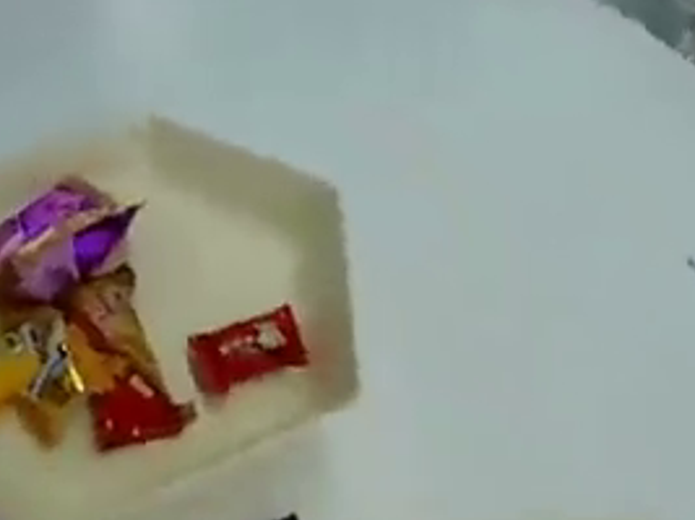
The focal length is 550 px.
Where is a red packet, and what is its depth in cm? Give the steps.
Pixel: (248, 352)
Endpoints: (194, 370), (300, 334)
Apparent size = sqrt((300 - 194)^2 + (370 - 334)^2) = 112 px
Actual size: about 4.3 cm
Distance = focal length * actual size / apparent size = 550 * 4.3 / 112 = 21.1 cm
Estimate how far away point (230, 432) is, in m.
0.20
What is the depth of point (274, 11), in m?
0.49
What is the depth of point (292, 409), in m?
0.20
